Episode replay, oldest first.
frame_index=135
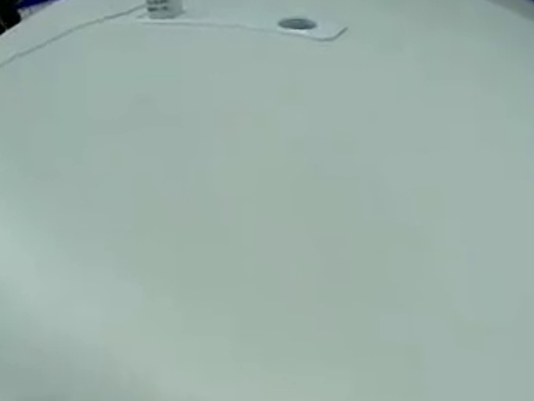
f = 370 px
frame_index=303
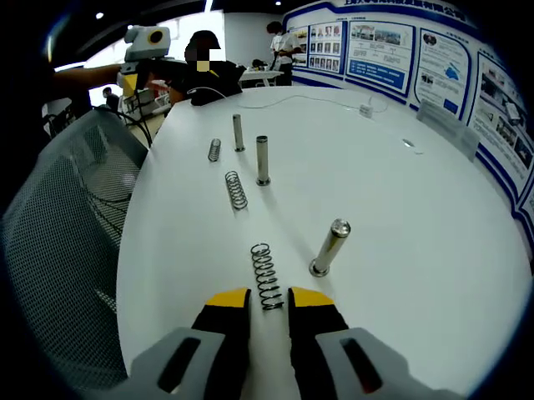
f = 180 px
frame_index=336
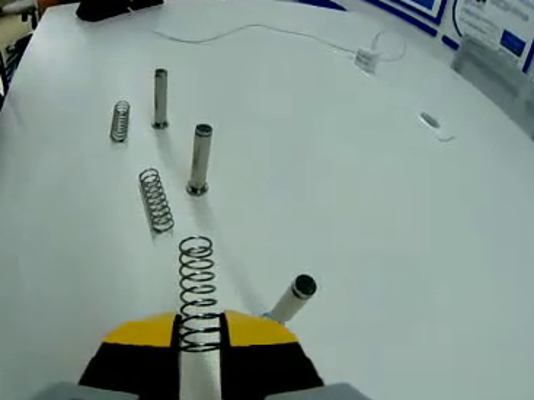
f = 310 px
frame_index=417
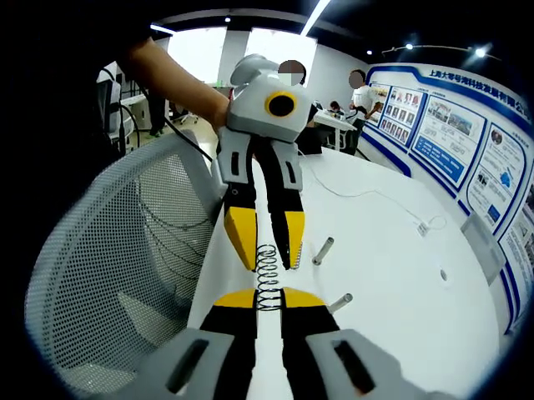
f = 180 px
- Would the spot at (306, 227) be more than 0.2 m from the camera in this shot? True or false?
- True
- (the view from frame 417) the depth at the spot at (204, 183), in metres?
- Maybe 0.318 m.
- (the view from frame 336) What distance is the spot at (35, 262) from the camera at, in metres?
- That's 0.155 m.
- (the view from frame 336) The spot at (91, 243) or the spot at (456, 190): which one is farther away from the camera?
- The more distant is the spot at (456, 190).
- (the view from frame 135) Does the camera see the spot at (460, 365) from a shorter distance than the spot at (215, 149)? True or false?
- True
